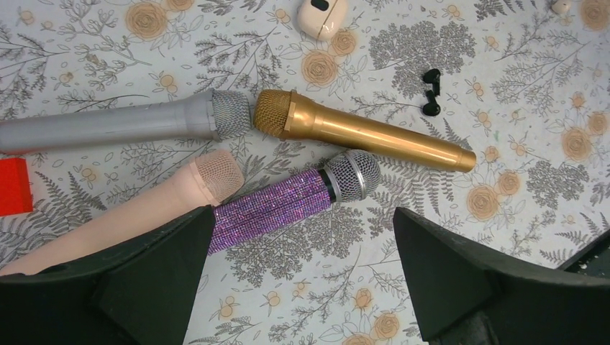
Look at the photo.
If x increases rightward in the image, is the image x of the gold microphone minus the image x of the red block at (16, 194) negative or positive?
positive
If a gradient fades the image to black at its top edge, which of the gold microphone or the red block at (16, 194) would be dimmed more?
the gold microphone
Dragging a cursor across the photo from the right edge to the left edge, which would it pass first, the red block at (16, 194) or the gold microphone?
the gold microphone
